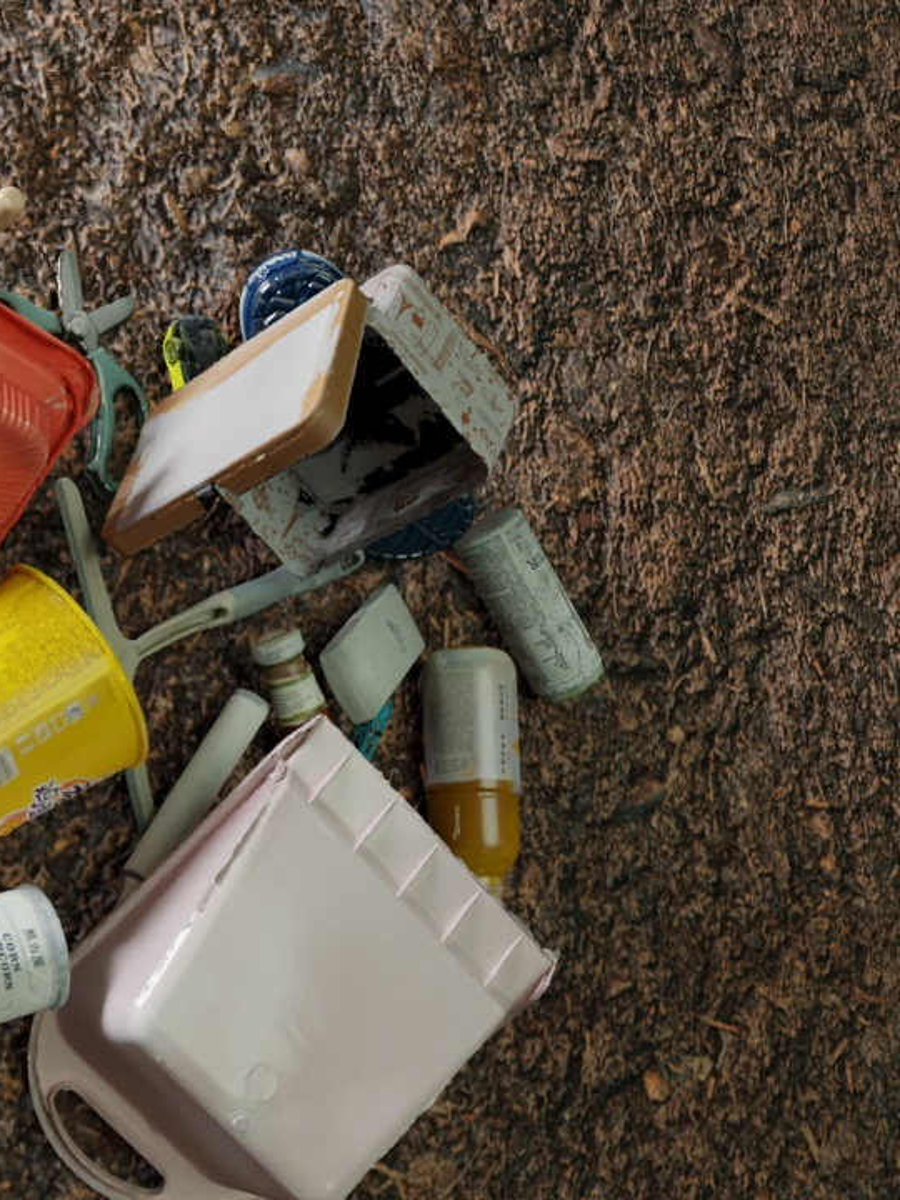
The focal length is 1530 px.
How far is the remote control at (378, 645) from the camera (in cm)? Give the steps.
Edges: (408, 610), (335, 699)
Physical span parallel to the image plane ≈ 8.0 cm
Apparent span = √((408 - 335)² + (699 - 610)²) = 115 px
Distance = focal length · physical span / apparent span = 1530 · 8.0 / 115 = 106.4 cm
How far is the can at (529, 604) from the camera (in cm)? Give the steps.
Edges: (481, 519), (579, 695)
Physical span parallel to the image plane ≈ 15.5 cm
Apparent span = √((579 - 481)² + (695 - 519)²) = 201 px
Distance = focal length · physical span / apparent span = 1530 · 15.5 / 201 = 118.0 cm
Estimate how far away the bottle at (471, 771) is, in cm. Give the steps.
Edges: (487, 648), (495, 896)
Physical span parallel to the image plane ≈ 17.8 cm
Apparent span = √((495 - 487)² + (896 - 648)²) = 248 px
Distance = focal length · physical span / apparent span = 1530 · 17.8 / 248 = 109.8 cm
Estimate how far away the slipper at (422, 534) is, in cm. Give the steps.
Edges: (269, 255), (437, 553)
Physical span parallel to the image plane ≈ 24.1 cm
Apparent span = √((437 - 269)² + (553 - 255)²) = 342 px
Distance = focal length · physical span / apparent span = 1530 · 24.1 / 342 = 107.8 cm
